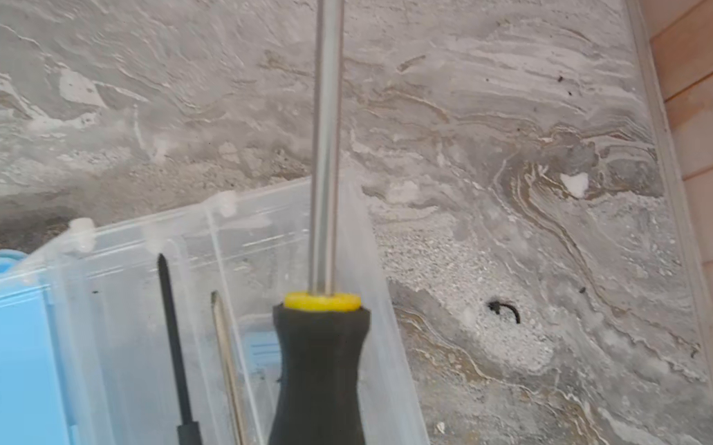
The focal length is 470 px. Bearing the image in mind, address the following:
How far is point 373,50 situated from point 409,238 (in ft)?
0.438

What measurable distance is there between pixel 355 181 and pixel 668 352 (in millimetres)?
248

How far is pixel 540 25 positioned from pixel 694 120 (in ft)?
0.529

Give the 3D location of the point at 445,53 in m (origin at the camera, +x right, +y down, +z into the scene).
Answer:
(0.063, -0.116, 0.368)

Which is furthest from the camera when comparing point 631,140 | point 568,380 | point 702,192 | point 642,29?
point 642,29

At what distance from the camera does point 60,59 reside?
308 millimetres

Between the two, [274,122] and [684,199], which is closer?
[274,122]

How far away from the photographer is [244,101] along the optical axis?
0.328 m

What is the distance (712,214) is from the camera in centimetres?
42.1

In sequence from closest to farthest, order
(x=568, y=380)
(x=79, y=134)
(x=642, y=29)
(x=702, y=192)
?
1. (x=79, y=134)
2. (x=568, y=380)
3. (x=702, y=192)
4. (x=642, y=29)

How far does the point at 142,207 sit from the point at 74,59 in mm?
110

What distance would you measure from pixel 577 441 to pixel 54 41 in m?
0.439

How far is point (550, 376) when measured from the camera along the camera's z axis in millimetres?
327

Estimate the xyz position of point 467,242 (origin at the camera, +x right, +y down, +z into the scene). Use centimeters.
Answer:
(7.4, 1.5, 33.7)

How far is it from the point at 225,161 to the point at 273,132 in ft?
0.128

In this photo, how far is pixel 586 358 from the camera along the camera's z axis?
0.335 meters

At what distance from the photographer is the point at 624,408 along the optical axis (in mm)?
332

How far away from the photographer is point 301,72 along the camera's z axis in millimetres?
342

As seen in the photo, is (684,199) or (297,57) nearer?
(297,57)

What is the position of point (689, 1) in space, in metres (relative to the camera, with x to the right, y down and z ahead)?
(0.269, -0.167, 0.436)

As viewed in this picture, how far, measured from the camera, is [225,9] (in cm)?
34.1

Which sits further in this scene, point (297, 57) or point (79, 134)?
point (297, 57)

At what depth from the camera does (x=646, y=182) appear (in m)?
0.377
